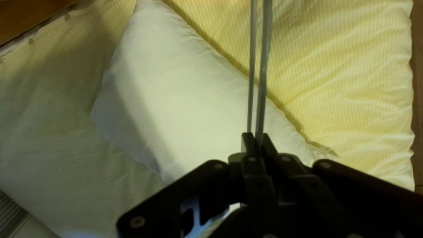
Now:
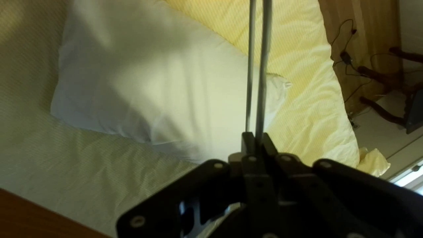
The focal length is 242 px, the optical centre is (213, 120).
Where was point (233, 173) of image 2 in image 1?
on the gripper
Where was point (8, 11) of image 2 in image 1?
[78, 28]
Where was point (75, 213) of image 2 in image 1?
[95, 202]
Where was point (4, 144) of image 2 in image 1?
[52, 130]
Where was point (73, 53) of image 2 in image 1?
[112, 81]
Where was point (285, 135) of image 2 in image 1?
hidden
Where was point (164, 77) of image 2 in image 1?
[186, 129]
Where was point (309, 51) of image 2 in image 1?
[378, 137]
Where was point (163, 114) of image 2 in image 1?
[176, 163]
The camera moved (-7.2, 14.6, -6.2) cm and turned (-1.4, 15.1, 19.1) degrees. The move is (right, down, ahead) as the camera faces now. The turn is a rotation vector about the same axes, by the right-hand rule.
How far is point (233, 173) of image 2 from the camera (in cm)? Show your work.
In image 1: it moves with the camera, so can't triangulate
Estimated depth ≈ 12.4 cm
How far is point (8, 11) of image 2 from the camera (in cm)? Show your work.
In image 1: (78, 28)
Lens distortion: small
Without the rotation = (78, 28) rotated by (1.4, -15.1, -19.1) degrees = (-56, 72)
Shift in x = -56 − 8 = -64 px
Pixels from centre = -56 − 213 = -269 px
Depth = (focal length × move right − pixels from centre × move ahead) ÷ shift = (242 × (-7.2) − (-269) × (-6.2)) ÷ (-64) = (-1742.4 − 1667.8) ÷ (-64) = -3410.2 ÷ (-64) = 53.3 cm
